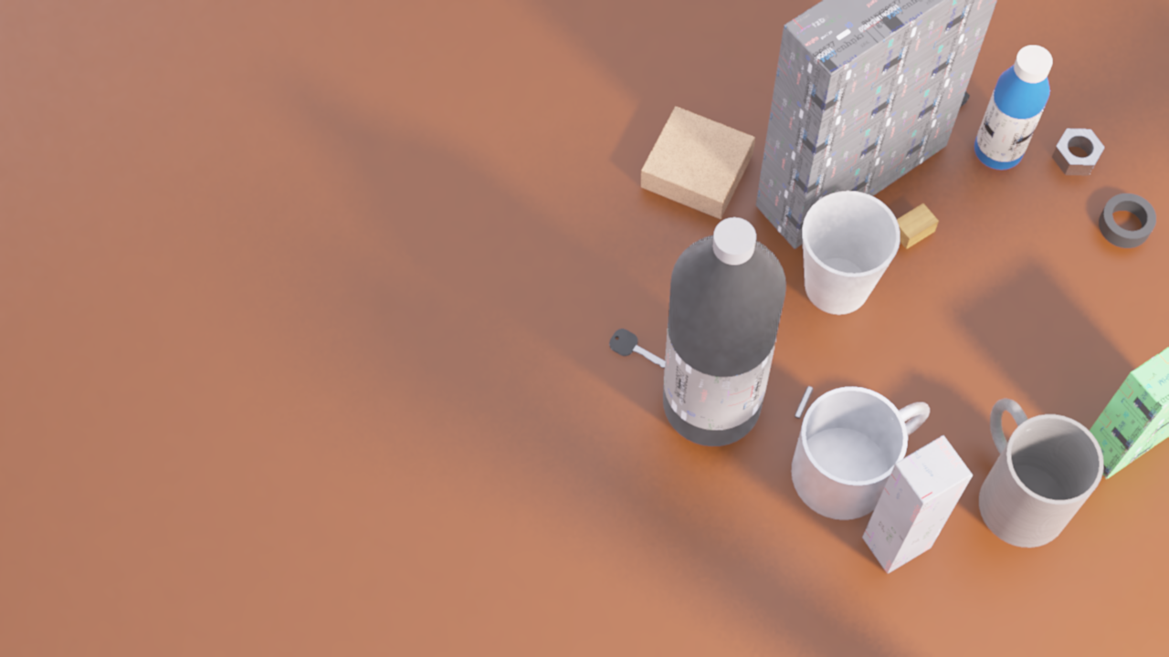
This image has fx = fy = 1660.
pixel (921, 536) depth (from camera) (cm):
135
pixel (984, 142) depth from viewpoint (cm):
155
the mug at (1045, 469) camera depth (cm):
144
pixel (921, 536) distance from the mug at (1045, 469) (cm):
16
